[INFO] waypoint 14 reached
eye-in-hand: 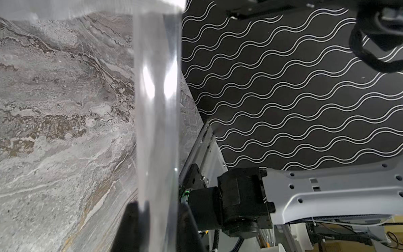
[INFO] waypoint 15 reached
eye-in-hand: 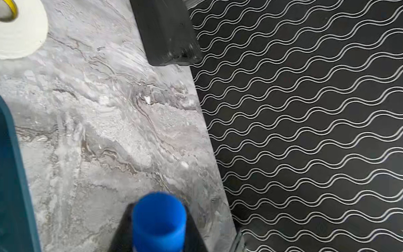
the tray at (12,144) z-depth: 16.3 centimetres
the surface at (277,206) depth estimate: 74.2 centimetres
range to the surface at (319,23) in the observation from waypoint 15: 65.0 centimetres
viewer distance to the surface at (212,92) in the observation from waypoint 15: 78.4 centimetres
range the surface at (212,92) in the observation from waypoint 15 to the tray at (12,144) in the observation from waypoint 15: 66.0 centimetres
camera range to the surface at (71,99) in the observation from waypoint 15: 29.5 centimetres
